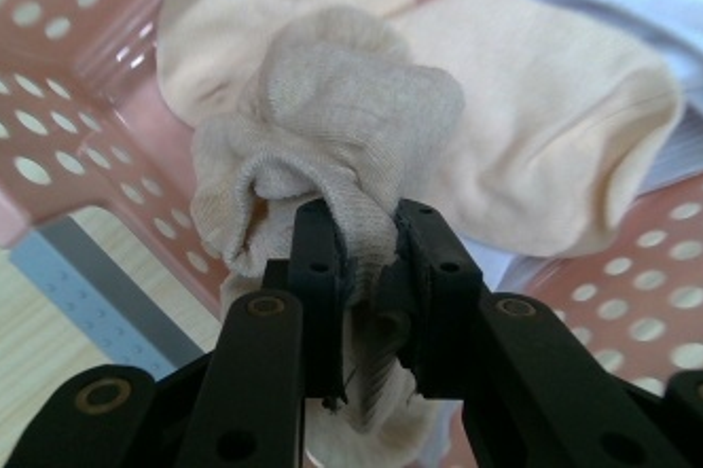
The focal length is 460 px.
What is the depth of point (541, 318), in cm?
7.0
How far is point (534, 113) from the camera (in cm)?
15.5
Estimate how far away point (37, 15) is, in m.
0.141
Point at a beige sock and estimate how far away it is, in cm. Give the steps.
Location: (572, 92)
Edges: (468, 233), (559, 12)
Apparent size = sqrt((559 - 468)^2 + (233 - 12)^2) = 239 px
Physical size ≈ 8.0 cm
Depth = focal length * physical size / apparent size = 460 * 8.0 / 239 = 15.4 cm
